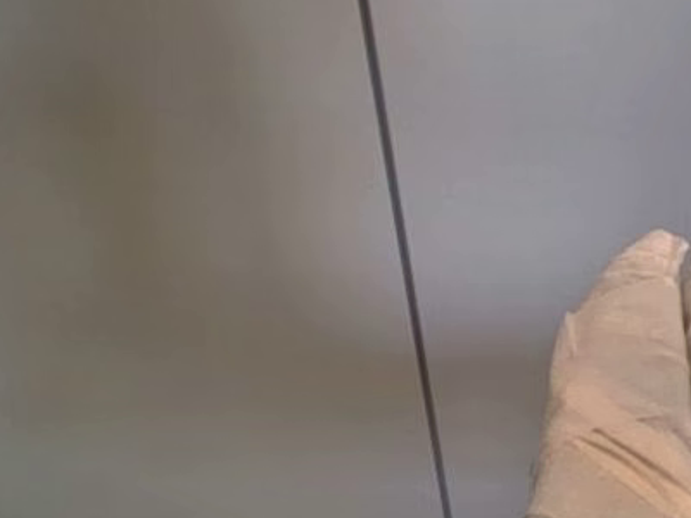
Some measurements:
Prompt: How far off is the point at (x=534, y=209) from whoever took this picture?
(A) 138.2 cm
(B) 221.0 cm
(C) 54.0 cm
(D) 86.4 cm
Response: (C)

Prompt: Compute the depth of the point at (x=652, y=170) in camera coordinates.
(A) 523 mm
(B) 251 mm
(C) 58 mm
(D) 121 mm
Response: (A)

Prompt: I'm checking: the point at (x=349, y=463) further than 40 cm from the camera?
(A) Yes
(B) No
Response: (A)

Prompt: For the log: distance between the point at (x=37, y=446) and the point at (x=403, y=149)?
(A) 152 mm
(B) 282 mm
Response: (B)

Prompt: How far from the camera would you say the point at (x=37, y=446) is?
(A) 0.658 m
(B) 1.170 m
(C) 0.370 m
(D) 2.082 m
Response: (A)

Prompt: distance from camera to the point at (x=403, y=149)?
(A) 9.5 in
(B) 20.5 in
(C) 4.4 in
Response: (B)

